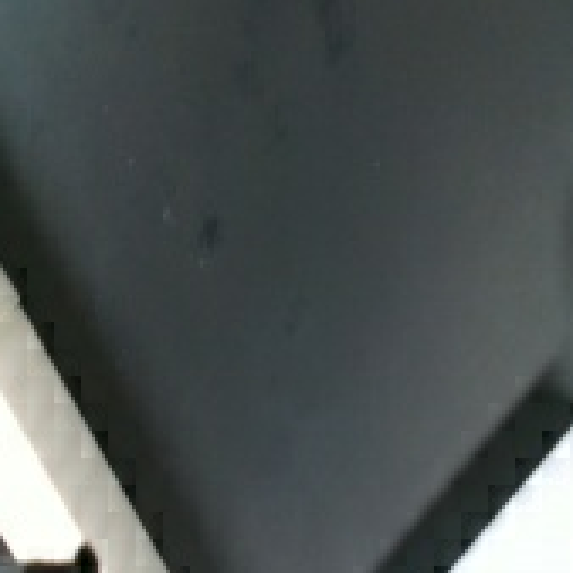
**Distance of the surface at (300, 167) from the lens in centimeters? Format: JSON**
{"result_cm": 19.3}

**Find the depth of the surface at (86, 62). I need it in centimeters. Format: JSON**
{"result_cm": 18.8}

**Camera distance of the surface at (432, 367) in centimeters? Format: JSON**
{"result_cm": 20.4}

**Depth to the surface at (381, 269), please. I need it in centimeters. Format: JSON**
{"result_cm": 19.8}

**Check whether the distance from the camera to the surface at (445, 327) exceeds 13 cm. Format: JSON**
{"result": true}

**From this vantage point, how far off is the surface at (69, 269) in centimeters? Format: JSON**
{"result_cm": 19.8}

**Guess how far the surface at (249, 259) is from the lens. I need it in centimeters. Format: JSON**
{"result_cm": 19.8}

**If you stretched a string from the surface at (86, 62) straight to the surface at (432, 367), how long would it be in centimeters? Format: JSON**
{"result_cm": 13.9}

